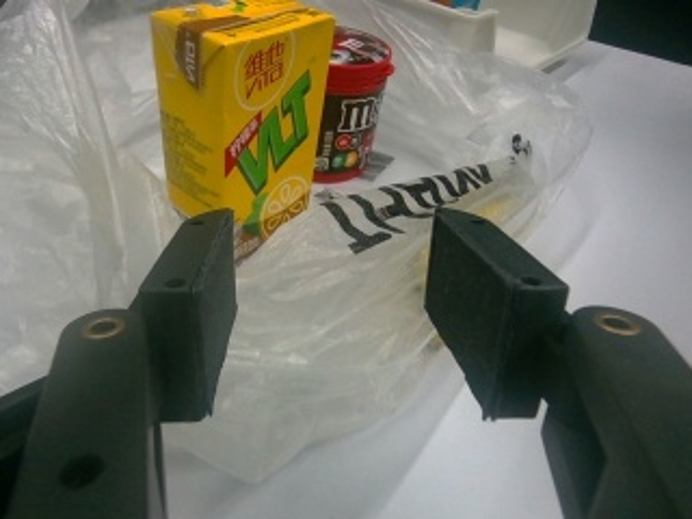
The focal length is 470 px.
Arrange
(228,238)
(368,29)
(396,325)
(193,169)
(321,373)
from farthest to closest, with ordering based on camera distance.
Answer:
(368,29), (193,169), (396,325), (321,373), (228,238)

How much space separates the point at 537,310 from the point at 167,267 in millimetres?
62

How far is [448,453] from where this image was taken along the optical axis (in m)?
0.176

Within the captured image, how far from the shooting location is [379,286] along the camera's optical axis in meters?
0.151

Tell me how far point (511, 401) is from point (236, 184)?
0.483ft

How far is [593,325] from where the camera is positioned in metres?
0.073

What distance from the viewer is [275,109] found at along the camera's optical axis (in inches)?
7.66

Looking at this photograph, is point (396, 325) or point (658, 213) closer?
point (396, 325)

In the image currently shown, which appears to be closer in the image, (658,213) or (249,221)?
(249,221)

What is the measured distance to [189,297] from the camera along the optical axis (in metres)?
0.075

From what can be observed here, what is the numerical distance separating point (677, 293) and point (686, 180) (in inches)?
5.75

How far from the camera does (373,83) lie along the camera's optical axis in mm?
253

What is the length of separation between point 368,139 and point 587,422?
0.773 feet

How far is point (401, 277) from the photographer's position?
158 millimetres

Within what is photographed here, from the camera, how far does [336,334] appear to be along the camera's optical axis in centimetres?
13.8

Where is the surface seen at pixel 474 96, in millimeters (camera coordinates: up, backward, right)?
(106, -313, 83)

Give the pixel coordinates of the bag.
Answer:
[40,215]

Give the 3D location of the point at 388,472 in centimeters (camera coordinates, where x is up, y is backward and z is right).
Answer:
(-7.5, -16.6, 1.4)
